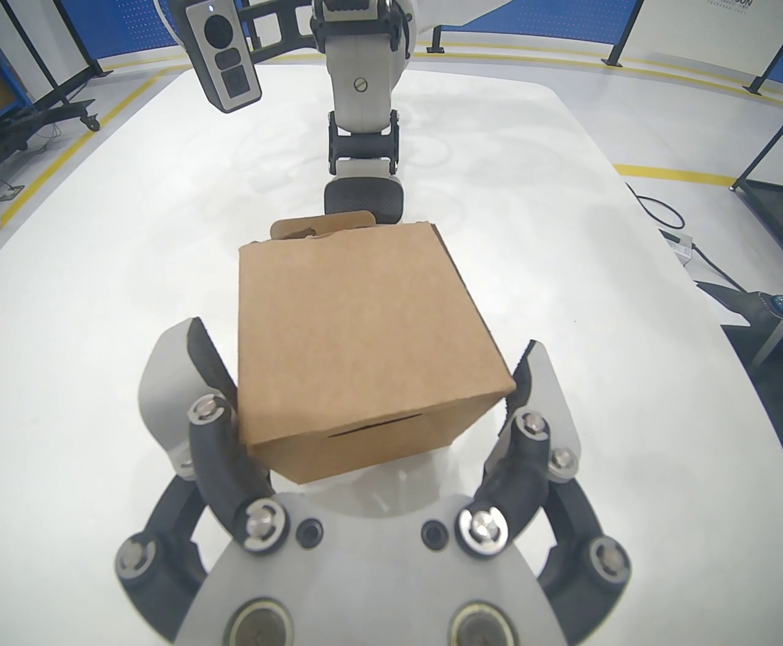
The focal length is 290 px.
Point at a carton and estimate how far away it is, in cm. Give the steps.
Position in the image: (361, 331)
Edges: (238, 369), (489, 332)
Apparent size = √((489 − 238)² + (369 − 332)²) = 254 px
Actual size ≈ 8.0 cm
Distance from the camera = focal length × actual size / apparent size = 290 × 8.0 / 254 = 9.1 cm
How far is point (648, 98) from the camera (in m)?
1.793
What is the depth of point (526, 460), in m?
0.074
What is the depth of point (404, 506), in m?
0.137
